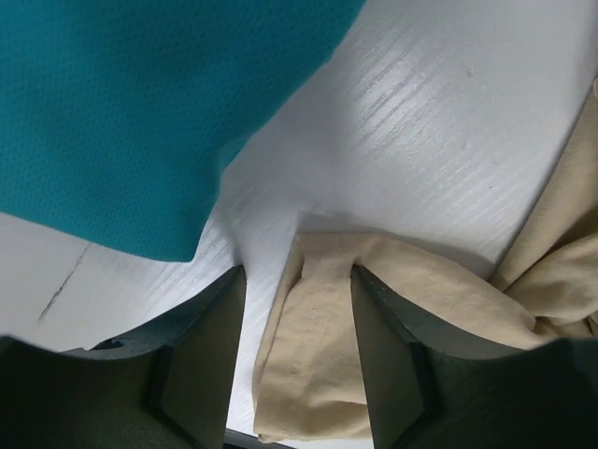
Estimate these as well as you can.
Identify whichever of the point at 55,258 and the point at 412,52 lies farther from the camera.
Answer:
The point at 55,258
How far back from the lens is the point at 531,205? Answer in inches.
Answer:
5.2 inches
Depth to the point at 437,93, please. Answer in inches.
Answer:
4.2 inches
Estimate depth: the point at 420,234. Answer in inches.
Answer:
5.5 inches
